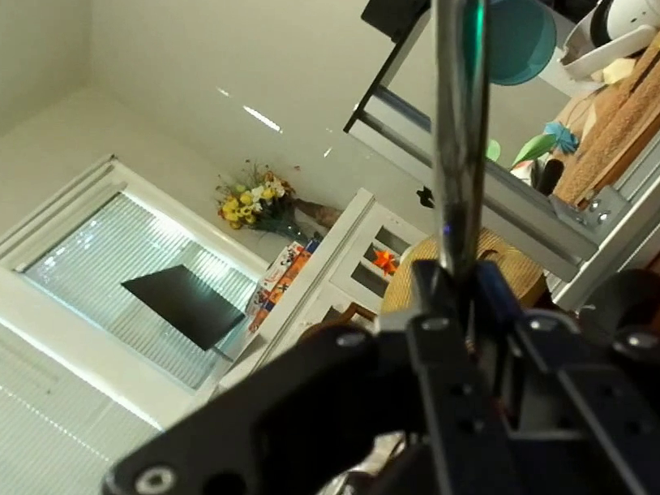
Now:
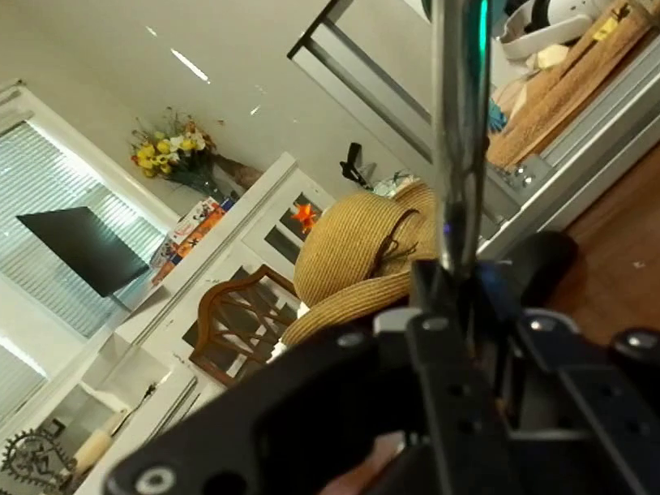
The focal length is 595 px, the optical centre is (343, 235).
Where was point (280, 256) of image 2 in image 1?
[368, 292]
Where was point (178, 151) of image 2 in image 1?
[260, 200]
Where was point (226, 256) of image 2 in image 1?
[316, 298]
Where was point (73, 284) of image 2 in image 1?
[177, 340]
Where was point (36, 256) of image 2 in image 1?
[141, 317]
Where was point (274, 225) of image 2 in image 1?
[359, 262]
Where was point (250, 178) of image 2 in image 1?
[331, 217]
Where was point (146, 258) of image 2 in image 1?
[241, 307]
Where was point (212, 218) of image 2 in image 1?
[299, 262]
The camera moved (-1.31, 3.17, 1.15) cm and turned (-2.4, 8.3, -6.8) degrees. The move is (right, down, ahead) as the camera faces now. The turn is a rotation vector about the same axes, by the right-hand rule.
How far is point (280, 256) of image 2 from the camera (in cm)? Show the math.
Same point in image 1: (368, 292)
Lens distortion: small
Corrected for the turn = (368, 292) rotated by (2.4, -8.3, 6.8) degrees = (276, 265)
Disparity in y = 265 - 256 = 9 px, too small to triangulate
Depth ≈ 218.0 cm
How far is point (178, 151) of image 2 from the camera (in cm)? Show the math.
Same point in image 1: (260, 200)
Lens distortion: small
Corrected for the turn = (260, 200) rotated by (2.4, -8.3, 6.8) degrees = (176, 158)
Disparity in y = 158 - 151 = 7 px, too small to triangulate
Depth ≈ 248.9 cm
